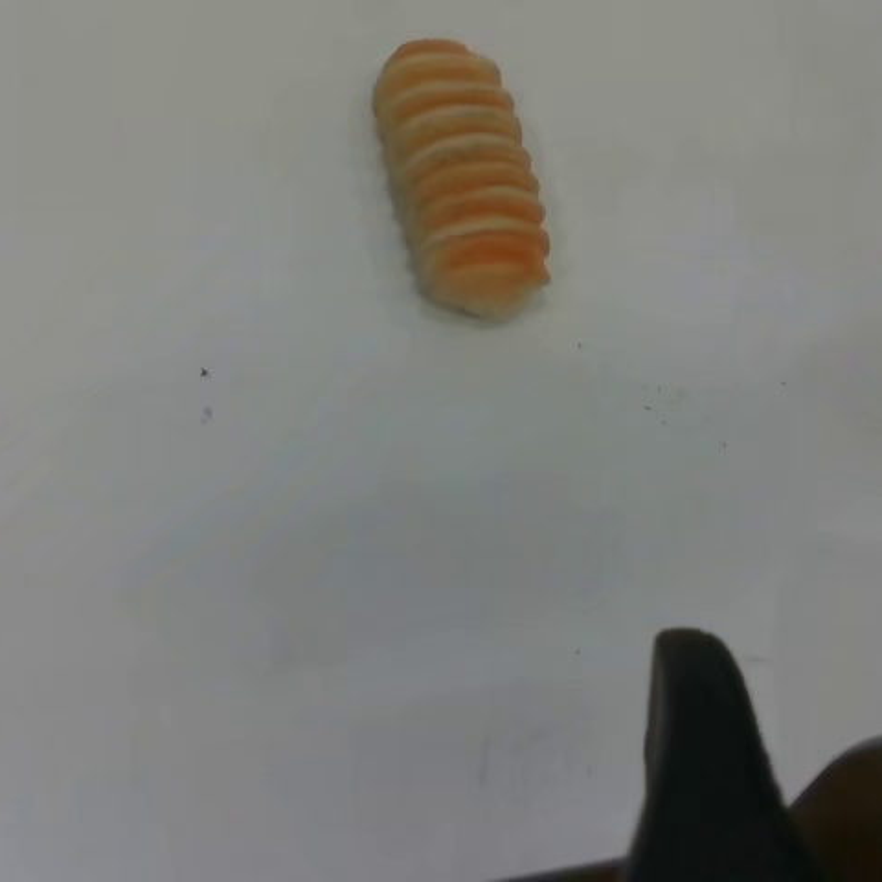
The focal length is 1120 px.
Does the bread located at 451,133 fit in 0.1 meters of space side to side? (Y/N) Y.
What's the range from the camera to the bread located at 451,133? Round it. 0.47 meters.
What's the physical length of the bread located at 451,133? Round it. 0.13 meters.
